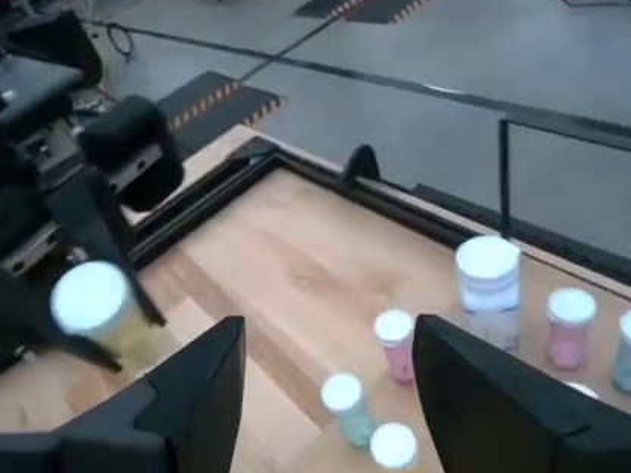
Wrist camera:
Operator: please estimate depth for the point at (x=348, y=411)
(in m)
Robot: 0.314 m
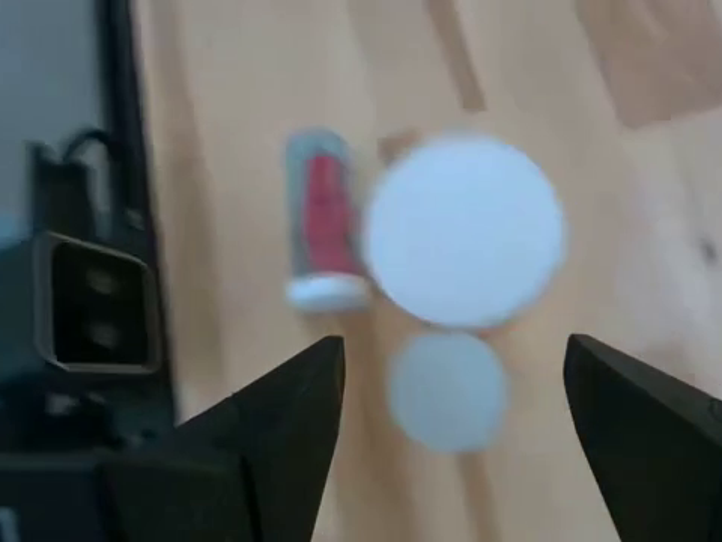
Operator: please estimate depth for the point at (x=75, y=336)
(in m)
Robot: 0.160 m
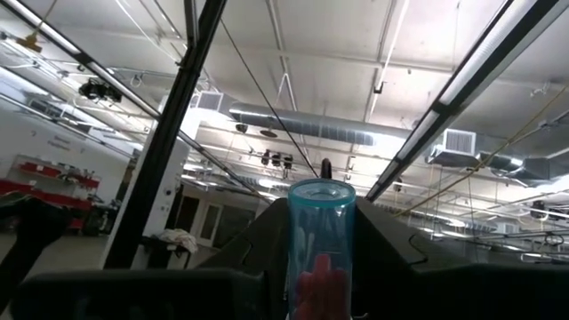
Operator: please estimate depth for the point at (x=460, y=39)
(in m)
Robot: 2.307 m
